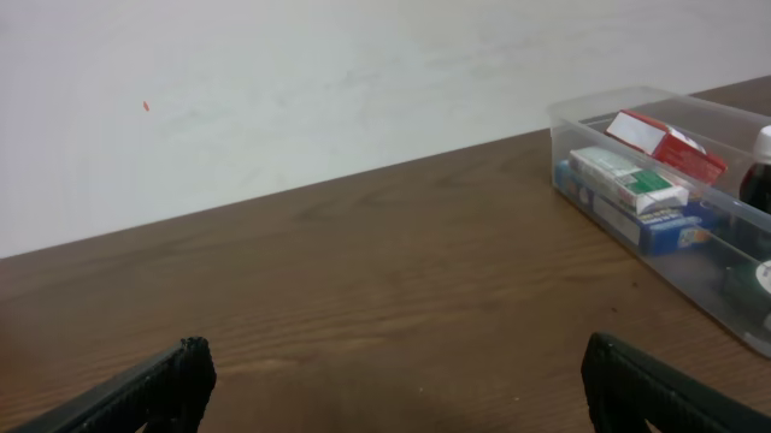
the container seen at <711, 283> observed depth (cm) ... 29.0
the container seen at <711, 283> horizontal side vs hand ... right
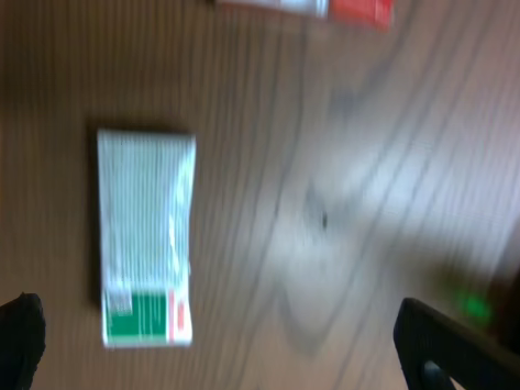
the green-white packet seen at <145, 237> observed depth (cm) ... 18.8
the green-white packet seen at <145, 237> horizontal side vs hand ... left
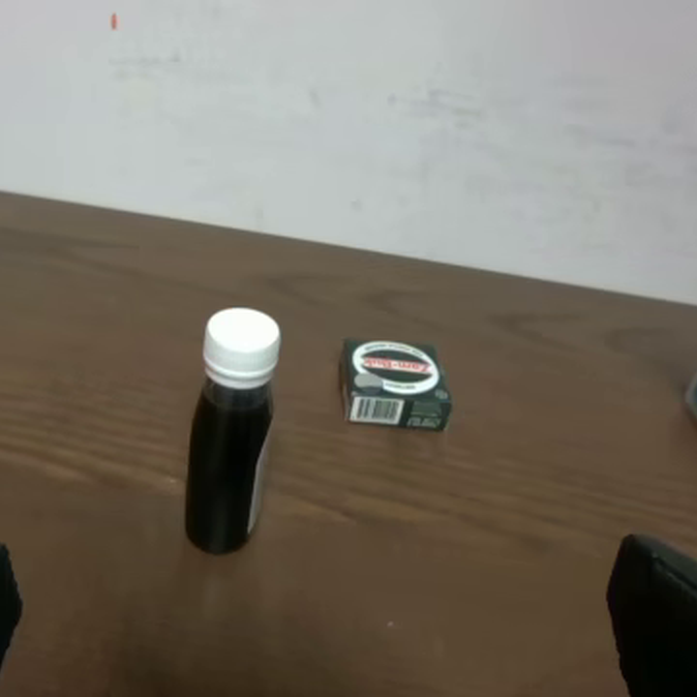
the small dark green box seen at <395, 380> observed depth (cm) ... 38.6
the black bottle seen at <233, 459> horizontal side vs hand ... left
